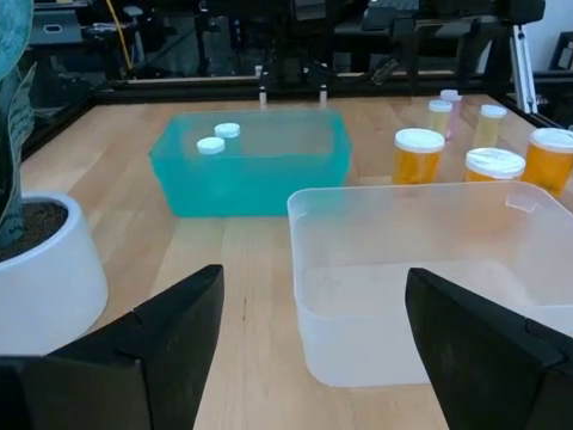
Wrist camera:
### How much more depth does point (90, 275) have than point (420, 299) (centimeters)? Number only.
17.5

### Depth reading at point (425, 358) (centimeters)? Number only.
9.3

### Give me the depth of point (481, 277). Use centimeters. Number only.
31.3

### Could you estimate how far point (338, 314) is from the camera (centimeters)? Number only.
28.2

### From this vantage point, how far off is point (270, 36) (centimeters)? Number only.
65.5

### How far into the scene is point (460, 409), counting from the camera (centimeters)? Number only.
7.9

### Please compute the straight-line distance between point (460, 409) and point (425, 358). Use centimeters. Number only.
1.5

